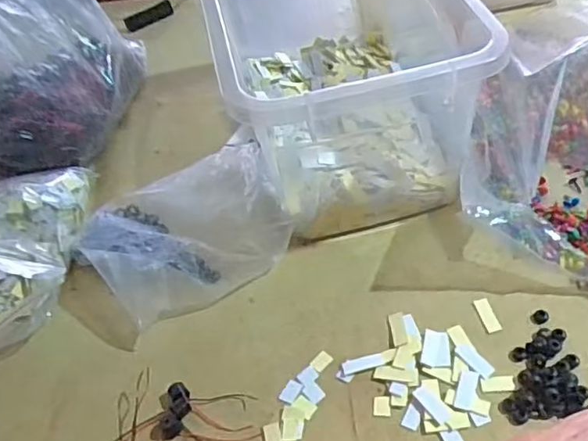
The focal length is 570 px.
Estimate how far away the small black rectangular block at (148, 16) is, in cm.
71.0
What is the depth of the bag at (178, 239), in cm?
44.0
